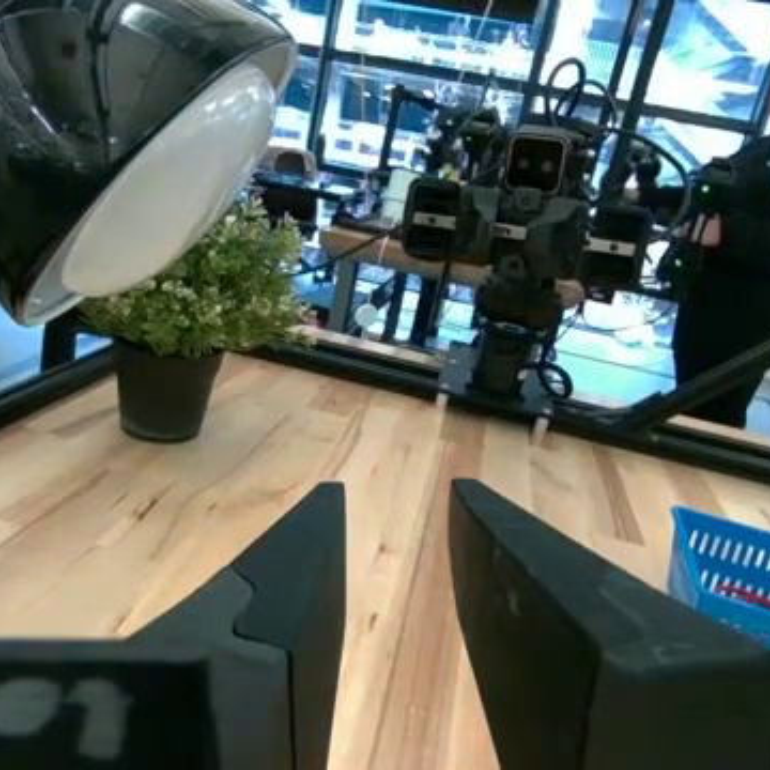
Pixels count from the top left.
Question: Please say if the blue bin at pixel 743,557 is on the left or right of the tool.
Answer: My answer: right.

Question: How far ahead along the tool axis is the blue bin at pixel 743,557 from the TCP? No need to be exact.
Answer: It's 0.30 m.

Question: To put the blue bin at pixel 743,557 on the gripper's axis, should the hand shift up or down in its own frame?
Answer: It's down.

